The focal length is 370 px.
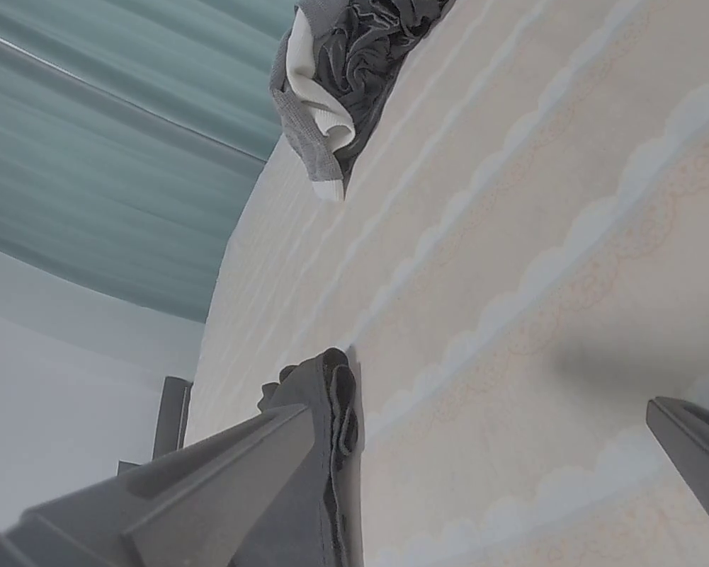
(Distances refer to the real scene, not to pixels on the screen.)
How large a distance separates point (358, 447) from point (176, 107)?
189.0cm

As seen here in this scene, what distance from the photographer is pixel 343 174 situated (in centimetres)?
40.4

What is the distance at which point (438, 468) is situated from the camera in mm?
162

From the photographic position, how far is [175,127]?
1.72 m

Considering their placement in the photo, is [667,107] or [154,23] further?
[154,23]

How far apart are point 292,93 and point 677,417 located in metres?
0.41

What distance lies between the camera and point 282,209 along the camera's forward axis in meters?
0.72

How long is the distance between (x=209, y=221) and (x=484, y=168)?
225.4 centimetres

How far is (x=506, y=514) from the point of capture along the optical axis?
0.399ft

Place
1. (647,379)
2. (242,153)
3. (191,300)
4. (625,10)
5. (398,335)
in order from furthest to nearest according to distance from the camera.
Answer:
(191,300), (242,153), (398,335), (625,10), (647,379)

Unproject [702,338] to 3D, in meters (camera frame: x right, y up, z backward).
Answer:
(0.093, -0.020, -0.072)

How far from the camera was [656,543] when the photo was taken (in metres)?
0.07

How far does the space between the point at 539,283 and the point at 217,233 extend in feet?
7.76

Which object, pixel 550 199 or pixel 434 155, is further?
pixel 434 155

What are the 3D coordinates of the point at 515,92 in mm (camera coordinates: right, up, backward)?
(87, 109, -176)

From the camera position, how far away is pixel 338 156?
399mm

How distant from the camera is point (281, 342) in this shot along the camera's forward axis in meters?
0.46

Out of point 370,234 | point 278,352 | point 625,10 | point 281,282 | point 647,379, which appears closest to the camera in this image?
point 647,379

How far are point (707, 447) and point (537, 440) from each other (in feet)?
0.23

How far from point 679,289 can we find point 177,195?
231.0 centimetres

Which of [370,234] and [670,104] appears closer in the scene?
[670,104]

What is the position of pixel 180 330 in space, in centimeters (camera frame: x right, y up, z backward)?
(-133.7, -37.6, -284.8)

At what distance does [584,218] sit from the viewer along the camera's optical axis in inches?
4.69
